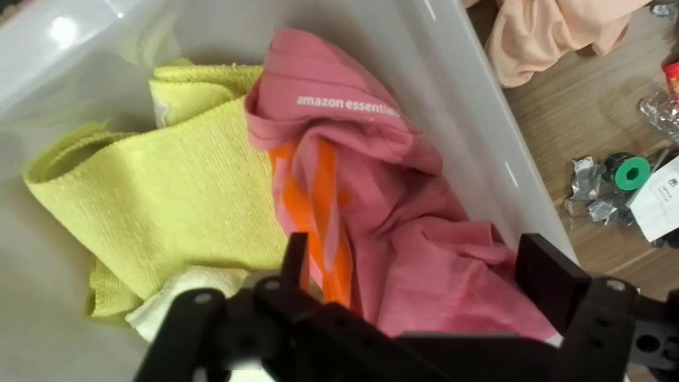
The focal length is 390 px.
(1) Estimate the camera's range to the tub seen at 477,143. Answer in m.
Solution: 0.164
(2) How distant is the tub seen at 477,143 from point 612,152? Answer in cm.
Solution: 51.0
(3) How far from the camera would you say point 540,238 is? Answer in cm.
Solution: 14.8
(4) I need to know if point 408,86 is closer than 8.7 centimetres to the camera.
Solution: no
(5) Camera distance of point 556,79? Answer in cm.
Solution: 50.8
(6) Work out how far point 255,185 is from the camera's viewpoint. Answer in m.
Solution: 0.210
